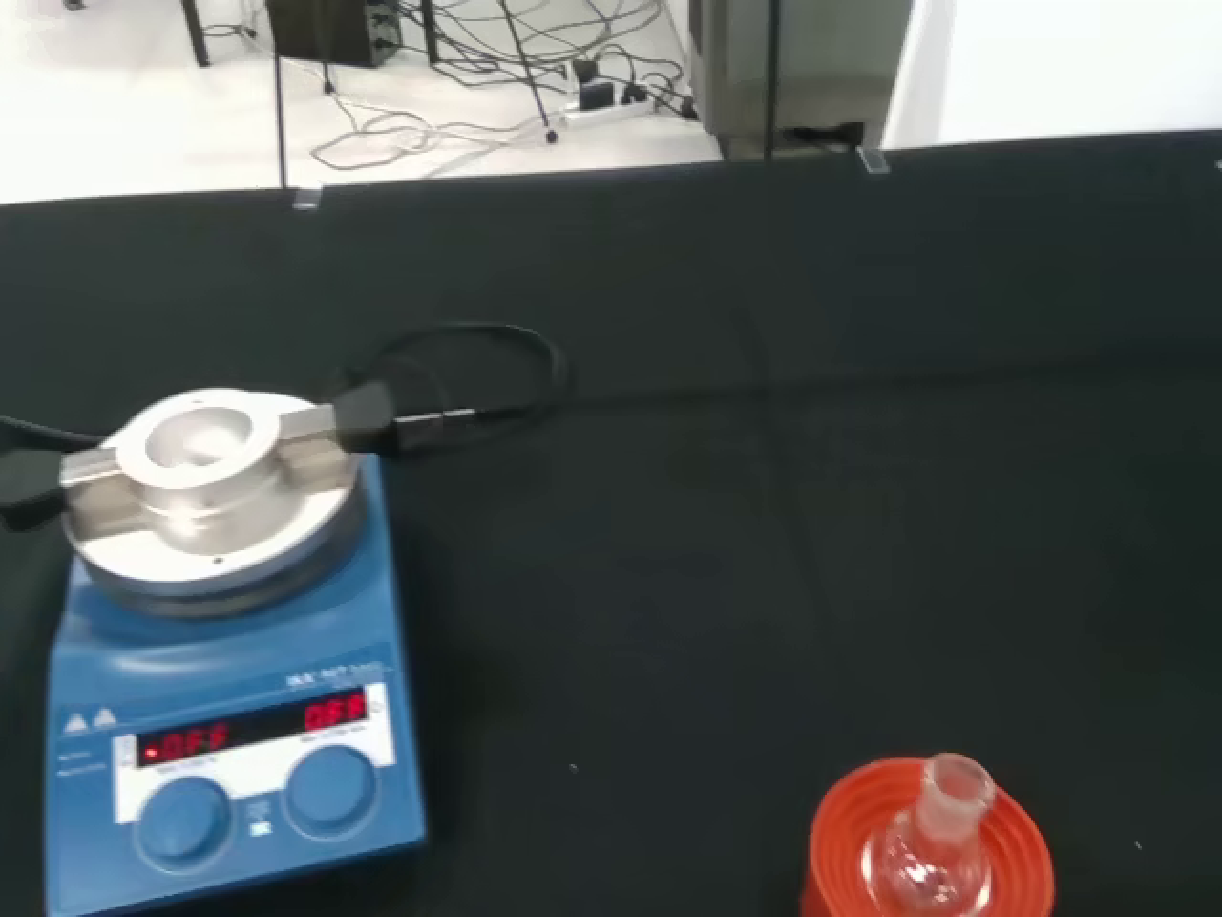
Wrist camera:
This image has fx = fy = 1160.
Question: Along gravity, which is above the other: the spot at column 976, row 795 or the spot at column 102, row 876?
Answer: The spot at column 976, row 795

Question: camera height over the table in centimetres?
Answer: 47.7 cm

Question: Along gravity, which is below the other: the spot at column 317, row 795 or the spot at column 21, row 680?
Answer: The spot at column 21, row 680

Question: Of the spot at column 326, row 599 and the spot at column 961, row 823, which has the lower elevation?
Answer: The spot at column 326, row 599

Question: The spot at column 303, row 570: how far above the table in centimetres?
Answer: 6.6 cm

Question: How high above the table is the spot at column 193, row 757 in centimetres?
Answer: 4.4 cm

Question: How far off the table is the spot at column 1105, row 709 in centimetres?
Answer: 0.0 cm

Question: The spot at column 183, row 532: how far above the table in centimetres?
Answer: 9.3 cm

